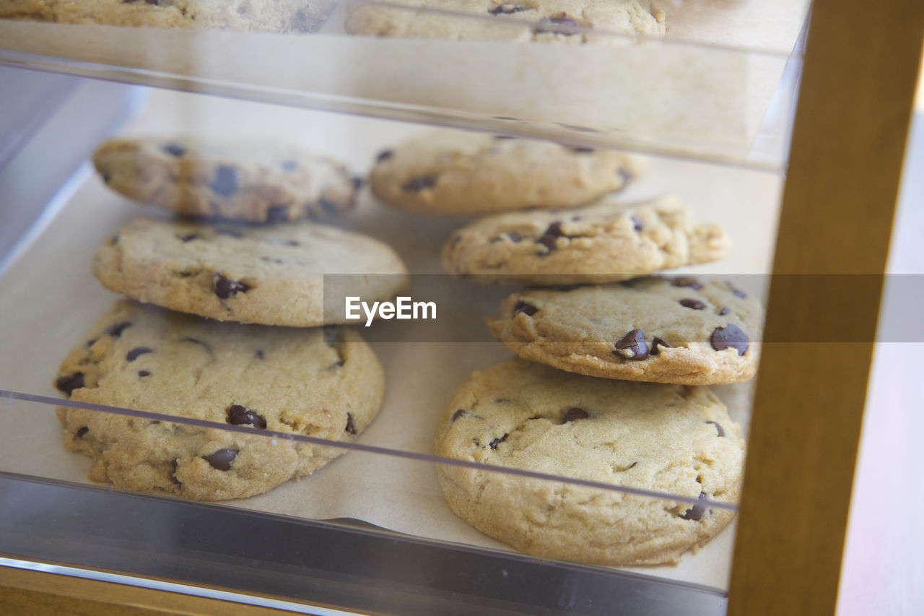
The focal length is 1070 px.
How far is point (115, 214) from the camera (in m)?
0.422
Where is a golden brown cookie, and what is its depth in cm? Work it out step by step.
Pixel: (589, 451)
Endpoints: (436, 443), (738, 482)
Apparent size = sqrt((738 - 436)^2 + (482 - 443)^2) = 305 px
Actual size ≈ 8.7 cm
Depth = focal length * actual size / apparent size = 1070 * 8.7 / 305 = 30.5 cm
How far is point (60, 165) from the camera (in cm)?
43.1
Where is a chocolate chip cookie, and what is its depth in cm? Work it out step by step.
Pixel: (215, 394)
Endpoints: (60, 408), (382, 394)
Apparent size = sqrt((382 - 60)^2 + (408 - 394)^2) = 322 px
Actual size ≈ 9.9 cm
Depth = focal length * actual size / apparent size = 1070 * 9.9 / 322 = 32.9 cm
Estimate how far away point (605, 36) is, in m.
0.261
